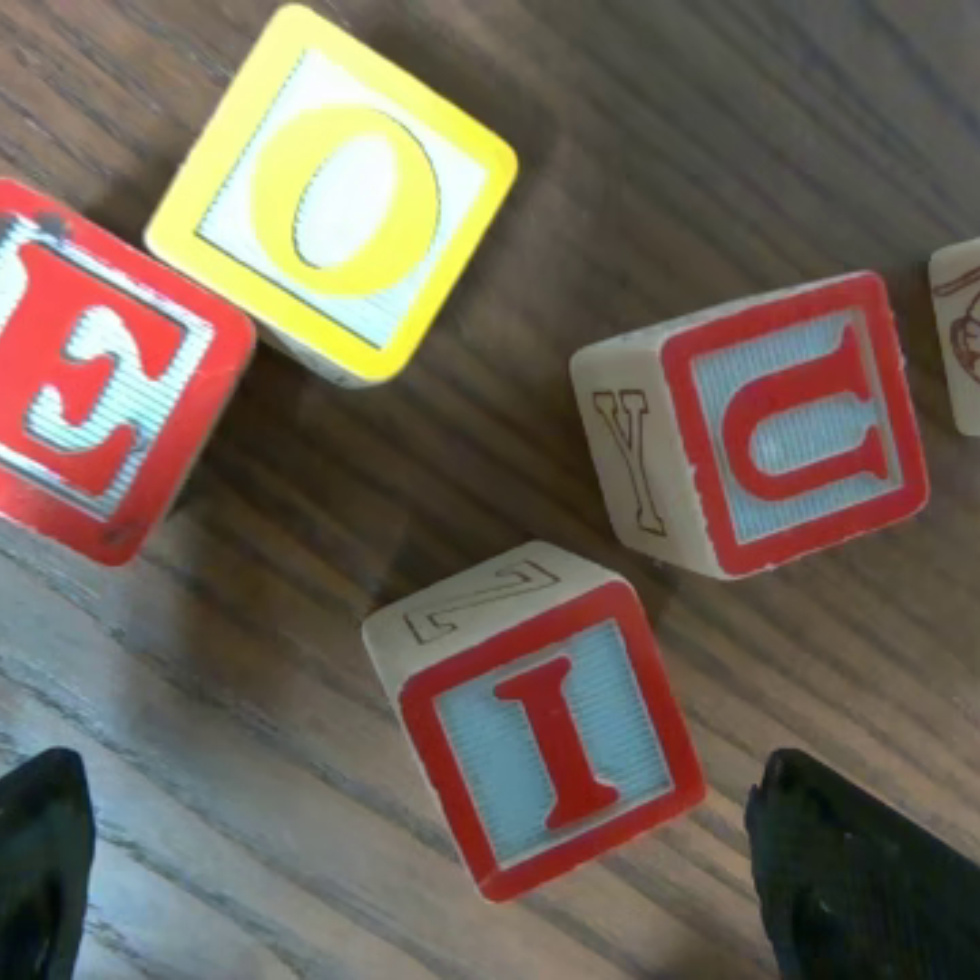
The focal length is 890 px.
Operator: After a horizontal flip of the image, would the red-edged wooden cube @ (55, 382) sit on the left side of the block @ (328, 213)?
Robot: no
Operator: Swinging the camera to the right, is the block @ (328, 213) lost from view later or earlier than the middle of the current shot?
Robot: earlier
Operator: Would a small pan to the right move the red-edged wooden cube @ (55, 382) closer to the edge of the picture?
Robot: yes
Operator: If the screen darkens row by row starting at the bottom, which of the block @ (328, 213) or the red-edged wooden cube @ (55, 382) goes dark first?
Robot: the red-edged wooden cube
